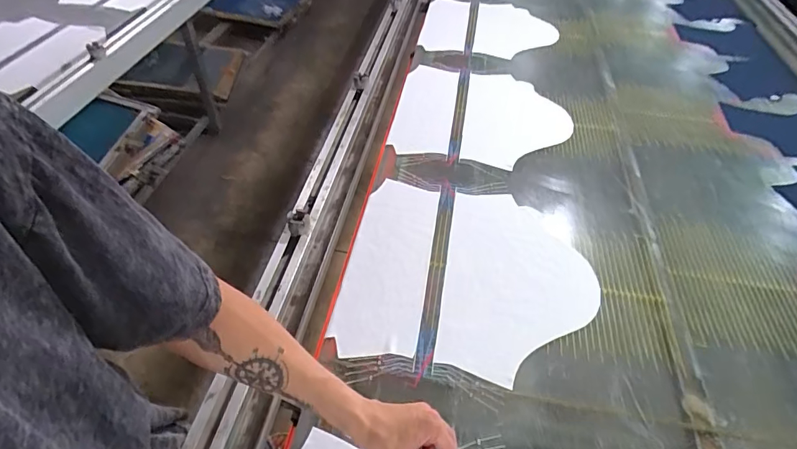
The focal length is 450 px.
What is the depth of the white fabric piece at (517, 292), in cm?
77.8
